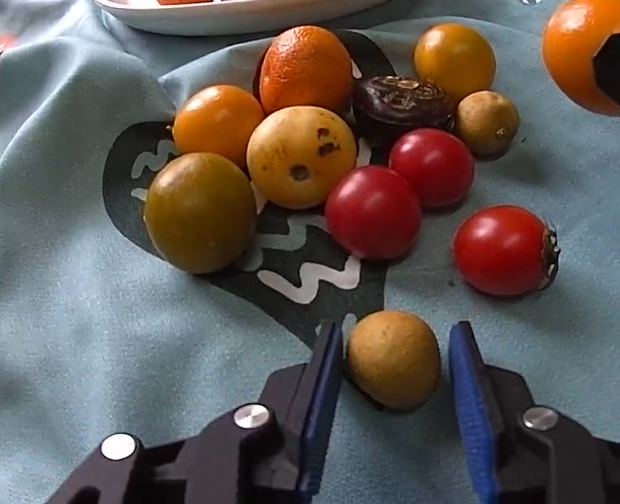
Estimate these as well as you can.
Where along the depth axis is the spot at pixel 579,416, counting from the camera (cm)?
About 10.9 centimeters.
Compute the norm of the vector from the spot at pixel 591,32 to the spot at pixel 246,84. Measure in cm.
About 14.8 centimeters.
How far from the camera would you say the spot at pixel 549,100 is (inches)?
About 7.4 inches.
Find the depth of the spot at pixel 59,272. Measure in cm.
About 15.7 centimeters.
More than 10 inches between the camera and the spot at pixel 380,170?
No.
